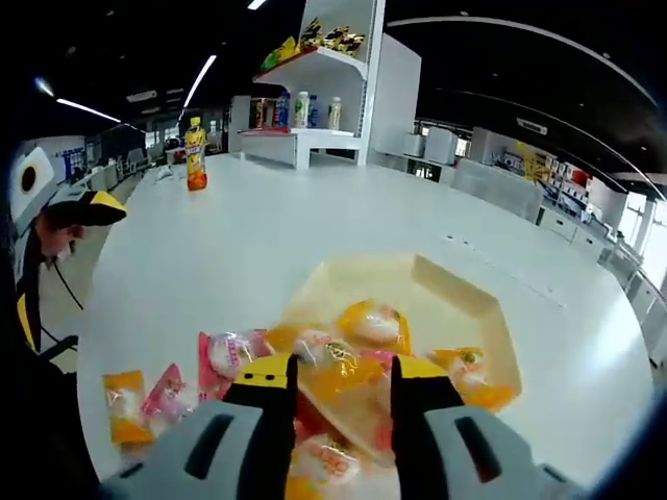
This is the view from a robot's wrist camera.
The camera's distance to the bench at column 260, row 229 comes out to 33.9 cm.
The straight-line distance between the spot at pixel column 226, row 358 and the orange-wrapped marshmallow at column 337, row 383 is 7.9 cm.
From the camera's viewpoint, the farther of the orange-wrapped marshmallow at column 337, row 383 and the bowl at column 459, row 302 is the bowl.
